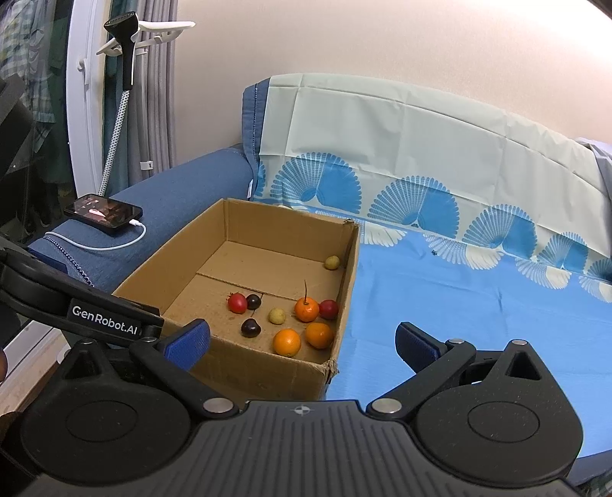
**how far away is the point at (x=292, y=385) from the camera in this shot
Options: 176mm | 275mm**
275mm

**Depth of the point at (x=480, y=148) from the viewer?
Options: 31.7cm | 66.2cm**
66.2cm

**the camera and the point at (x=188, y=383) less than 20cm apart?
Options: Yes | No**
Yes

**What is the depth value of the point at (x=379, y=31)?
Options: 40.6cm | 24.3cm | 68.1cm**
68.1cm

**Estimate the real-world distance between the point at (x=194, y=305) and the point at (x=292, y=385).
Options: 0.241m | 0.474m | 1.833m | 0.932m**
0.241m

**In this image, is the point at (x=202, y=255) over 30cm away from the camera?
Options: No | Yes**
Yes

